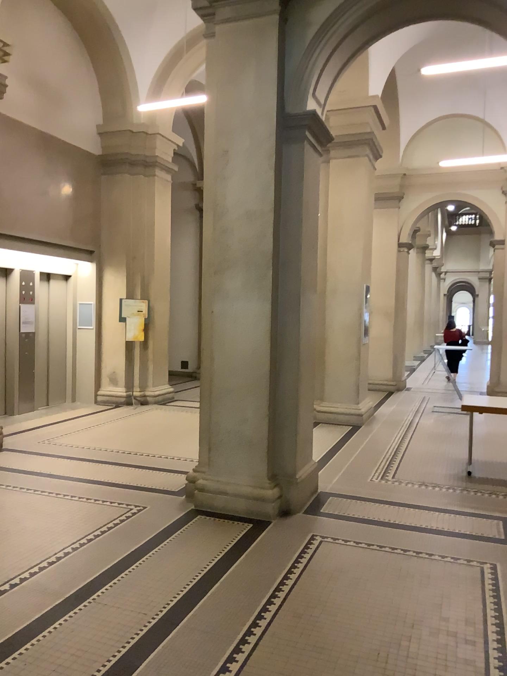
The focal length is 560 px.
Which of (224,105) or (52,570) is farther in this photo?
(224,105)

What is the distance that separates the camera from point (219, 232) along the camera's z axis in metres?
4.60

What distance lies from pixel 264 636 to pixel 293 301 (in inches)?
98.1

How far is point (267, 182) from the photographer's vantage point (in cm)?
443

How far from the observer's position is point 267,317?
14.6 feet

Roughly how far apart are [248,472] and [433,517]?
149 cm

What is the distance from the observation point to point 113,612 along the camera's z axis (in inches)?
117

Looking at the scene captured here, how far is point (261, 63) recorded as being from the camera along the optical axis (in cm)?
443

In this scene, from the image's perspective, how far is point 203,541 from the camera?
389 cm

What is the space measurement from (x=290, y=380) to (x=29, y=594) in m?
2.38

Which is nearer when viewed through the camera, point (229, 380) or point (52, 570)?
point (52, 570)

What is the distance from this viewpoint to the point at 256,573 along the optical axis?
11.3 feet

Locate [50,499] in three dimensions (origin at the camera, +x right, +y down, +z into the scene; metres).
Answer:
(-1.66, 1.38, 4.60)

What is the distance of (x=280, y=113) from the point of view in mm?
4469

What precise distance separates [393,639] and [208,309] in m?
2.78

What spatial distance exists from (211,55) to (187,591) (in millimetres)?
3991

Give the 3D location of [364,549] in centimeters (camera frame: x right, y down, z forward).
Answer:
(76, 149, 382)

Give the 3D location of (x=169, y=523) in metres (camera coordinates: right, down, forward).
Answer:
(-0.62, 1.44, 4.21)

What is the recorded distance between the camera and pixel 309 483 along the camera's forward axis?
15.6 ft

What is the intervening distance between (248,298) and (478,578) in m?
2.51
